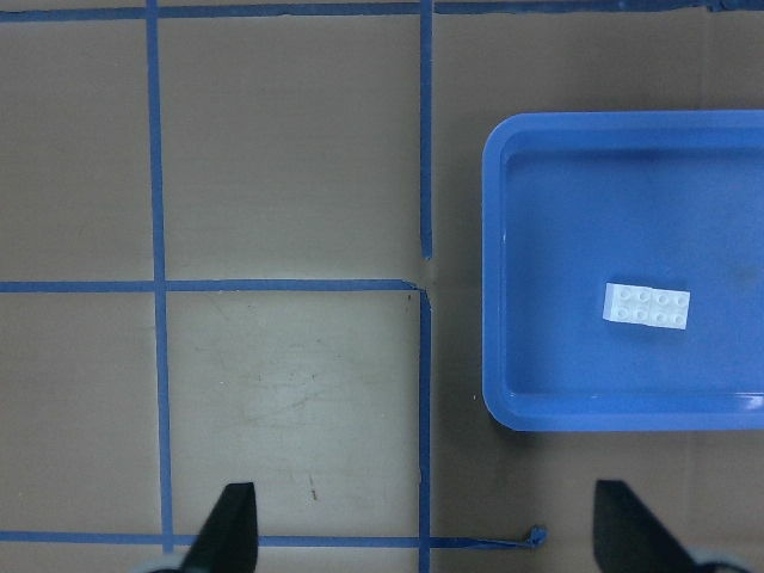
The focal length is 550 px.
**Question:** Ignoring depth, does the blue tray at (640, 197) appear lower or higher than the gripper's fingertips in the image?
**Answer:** Higher

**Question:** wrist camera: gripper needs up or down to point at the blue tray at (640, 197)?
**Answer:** Up

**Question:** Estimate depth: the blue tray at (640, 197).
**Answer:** 0.485 metres

